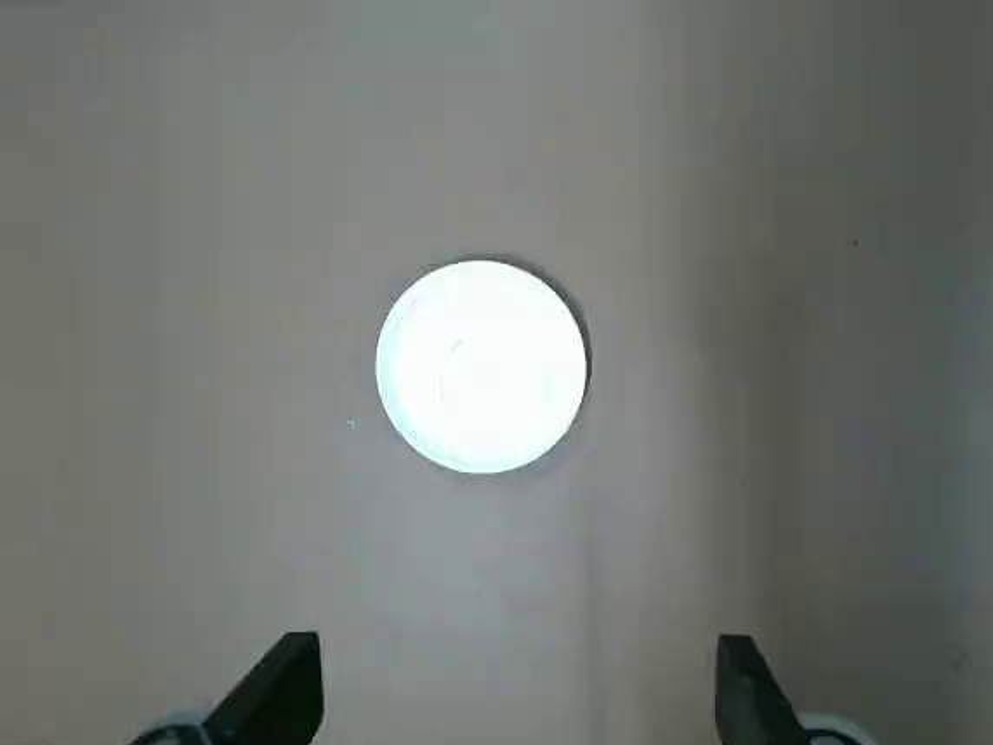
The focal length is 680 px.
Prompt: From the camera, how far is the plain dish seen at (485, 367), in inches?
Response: 23.4 inches

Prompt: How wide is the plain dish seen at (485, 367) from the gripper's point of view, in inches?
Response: 7.4 inches

